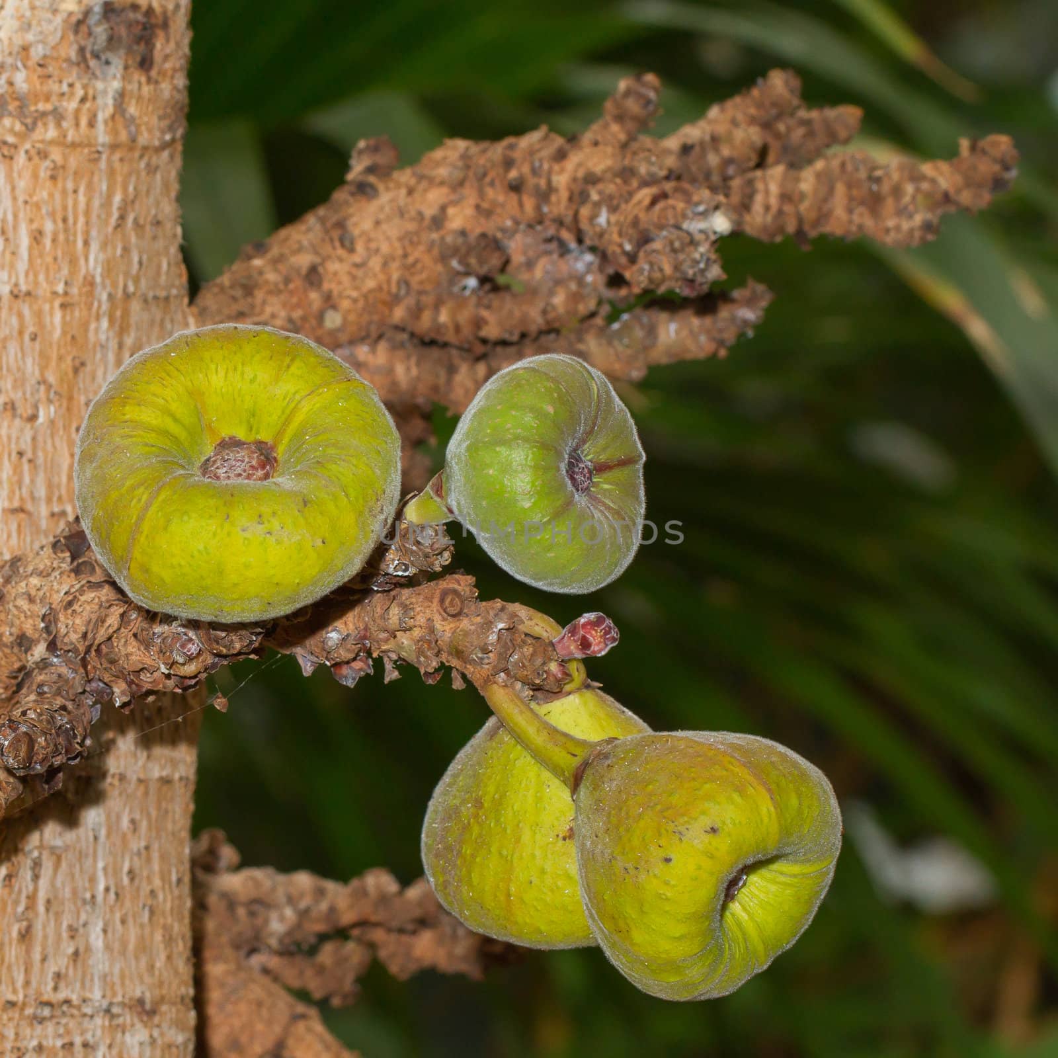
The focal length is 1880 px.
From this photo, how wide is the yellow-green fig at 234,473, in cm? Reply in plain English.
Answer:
It's about 3.9 centimetres across.
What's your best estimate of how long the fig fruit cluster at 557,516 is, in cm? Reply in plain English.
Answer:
Around 10.9 centimetres, longest side.
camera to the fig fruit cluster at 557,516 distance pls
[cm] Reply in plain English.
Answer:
It's about 24.0 centimetres away.
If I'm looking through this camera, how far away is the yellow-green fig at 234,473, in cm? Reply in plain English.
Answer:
Depth: 23.5 centimetres.
